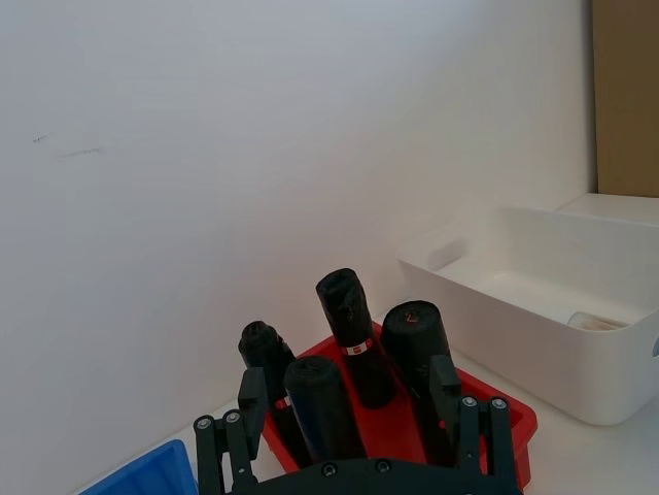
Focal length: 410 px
The estimated depth of pixel (98, 297) from the camera is 17.3 in.
In the depth comparison of pixel (557, 54) and pixel (332, 284), the closer one is pixel (332, 284).
From the camera's viewpoint, the farther of pixel (550, 58) and pixel (562, 289) is pixel (550, 58).
Measured from the camera, pixel (118, 283) is 17.6 in away.
In this image, the depth of pixel (120, 216) is roughly 17.2 in.
Pixel (98, 297) and pixel (332, 284) sit about 10.1 in from each other.
Measured point to point, pixel (562, 289) and pixel (557, 54) are 18.2 in apart.
